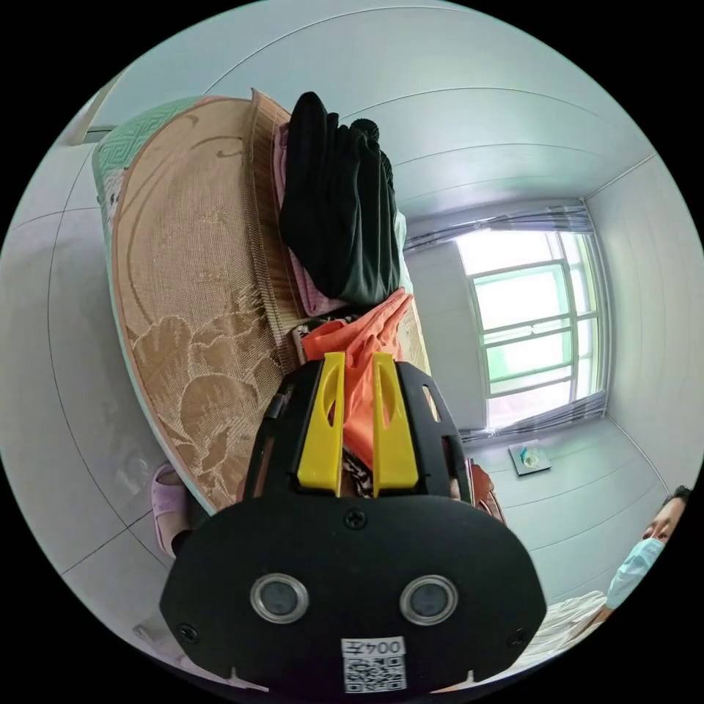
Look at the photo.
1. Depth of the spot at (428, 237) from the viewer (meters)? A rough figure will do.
About 2.07 meters.
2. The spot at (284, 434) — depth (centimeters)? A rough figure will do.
About 7 centimeters.
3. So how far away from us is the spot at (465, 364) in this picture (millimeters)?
About 2391 millimeters.
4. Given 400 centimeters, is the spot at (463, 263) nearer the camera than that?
Yes.
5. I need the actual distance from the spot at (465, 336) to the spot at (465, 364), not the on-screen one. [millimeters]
About 361 millimeters.
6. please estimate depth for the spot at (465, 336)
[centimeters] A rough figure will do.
About 232 centimeters.
